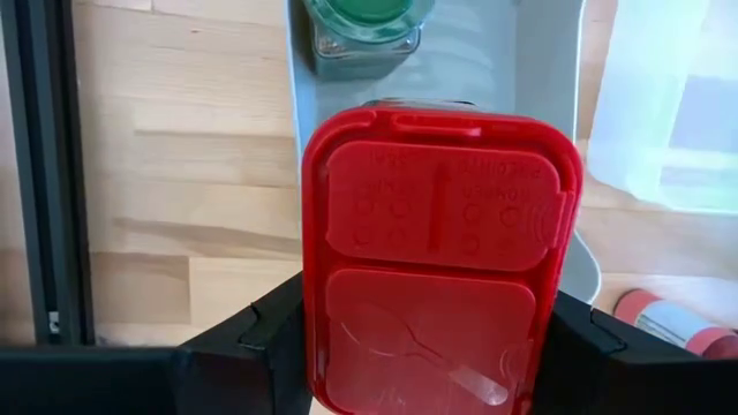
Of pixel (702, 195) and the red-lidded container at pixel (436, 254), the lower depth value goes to the red-lidded container at pixel (436, 254).
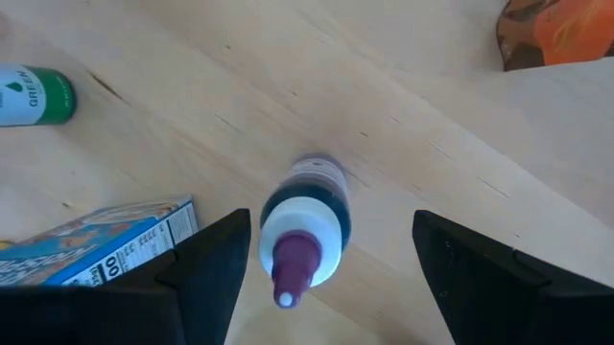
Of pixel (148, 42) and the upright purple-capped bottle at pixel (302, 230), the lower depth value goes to the upright purple-capped bottle at pixel (302, 230).
